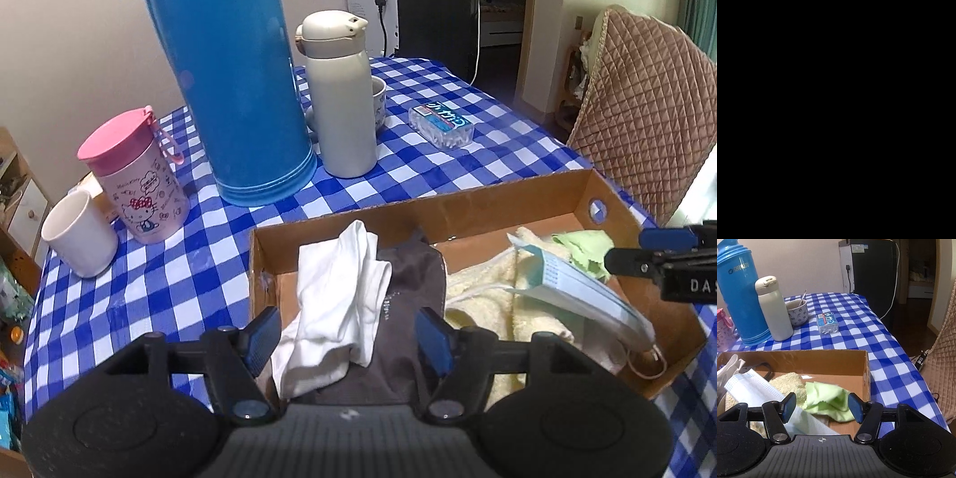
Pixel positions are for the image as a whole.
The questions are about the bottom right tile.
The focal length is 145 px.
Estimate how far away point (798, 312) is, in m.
0.419
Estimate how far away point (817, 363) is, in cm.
26.8
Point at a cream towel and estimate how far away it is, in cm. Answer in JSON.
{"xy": [788, 382], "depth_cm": 21.0}
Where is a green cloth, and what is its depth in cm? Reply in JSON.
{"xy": [828, 401], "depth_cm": 19.3}
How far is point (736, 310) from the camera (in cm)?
34.8
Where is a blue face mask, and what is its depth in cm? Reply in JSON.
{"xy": [753, 387], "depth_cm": 16.6}
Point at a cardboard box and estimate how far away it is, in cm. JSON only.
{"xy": [803, 360], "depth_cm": 27.1}
